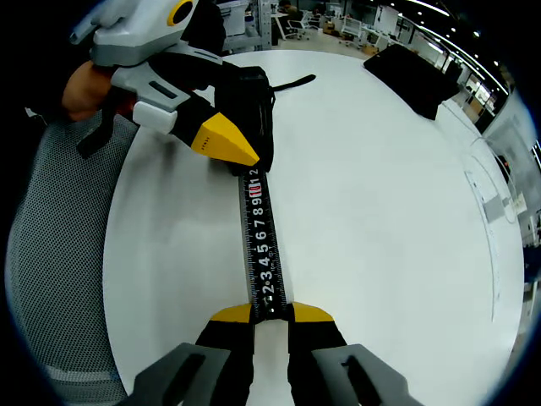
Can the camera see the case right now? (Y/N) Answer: Y
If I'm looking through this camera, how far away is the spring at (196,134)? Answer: I'd need a view that shows the spring, and this one doesn't.
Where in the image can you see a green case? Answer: I can't tell, because I don't see any green case.
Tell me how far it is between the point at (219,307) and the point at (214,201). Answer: Roughly 3.6 in in a straight line.
